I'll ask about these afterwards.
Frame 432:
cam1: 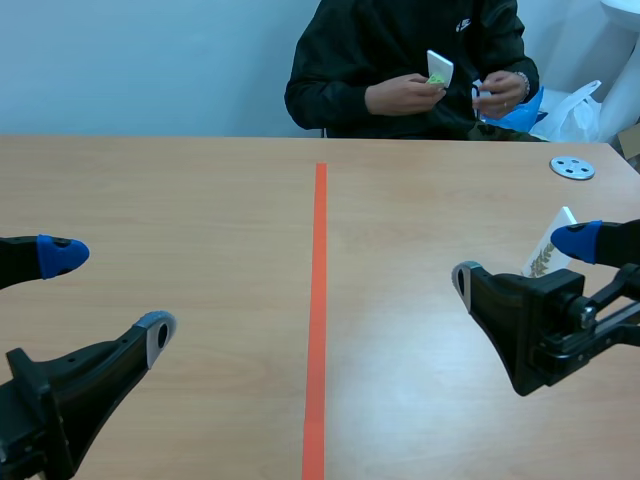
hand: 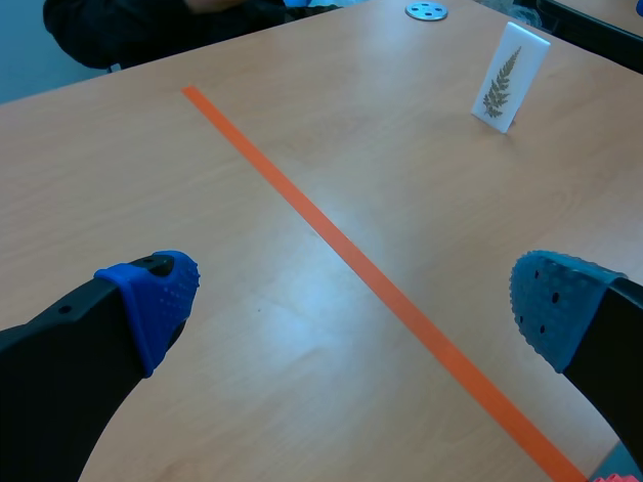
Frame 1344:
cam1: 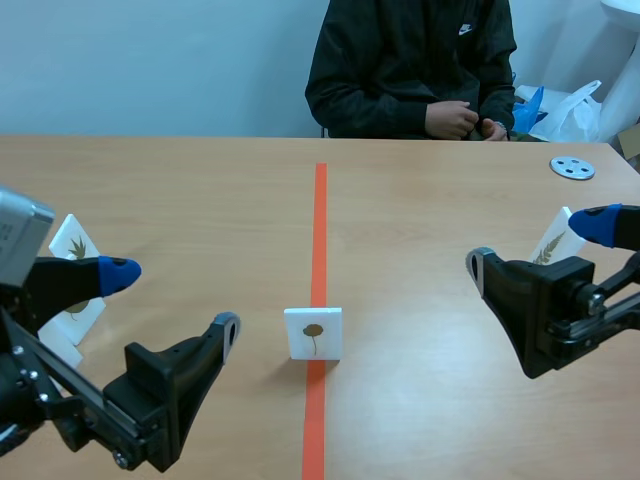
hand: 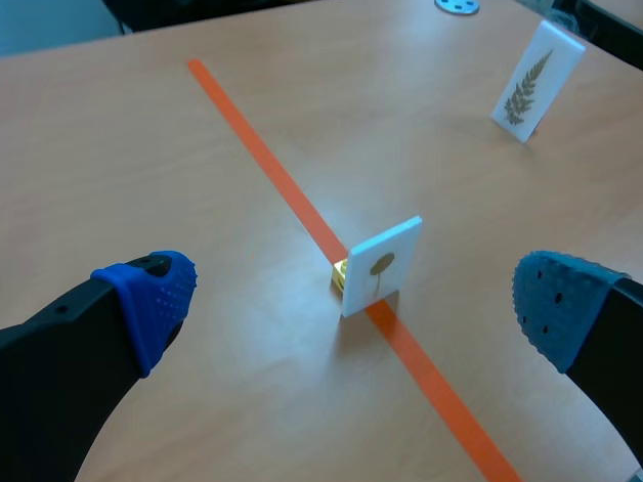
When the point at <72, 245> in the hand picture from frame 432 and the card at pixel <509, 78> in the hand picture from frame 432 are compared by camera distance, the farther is the card at pixel <509, 78> in the hand picture from frame 432.
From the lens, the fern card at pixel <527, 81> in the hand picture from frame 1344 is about 439 mm away.
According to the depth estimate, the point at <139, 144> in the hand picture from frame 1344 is 414 mm from the camera.
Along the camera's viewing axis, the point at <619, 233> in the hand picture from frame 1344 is 395 mm out.
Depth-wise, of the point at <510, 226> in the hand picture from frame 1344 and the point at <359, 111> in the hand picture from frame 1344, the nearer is the point at <510, 226> in the hand picture from frame 1344.
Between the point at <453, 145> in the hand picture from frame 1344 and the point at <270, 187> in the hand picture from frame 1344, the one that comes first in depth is the point at <270, 187> in the hand picture from frame 1344.
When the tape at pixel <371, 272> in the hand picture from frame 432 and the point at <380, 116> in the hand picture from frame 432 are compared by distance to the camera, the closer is the tape at pixel <371, 272> in the hand picture from frame 432.
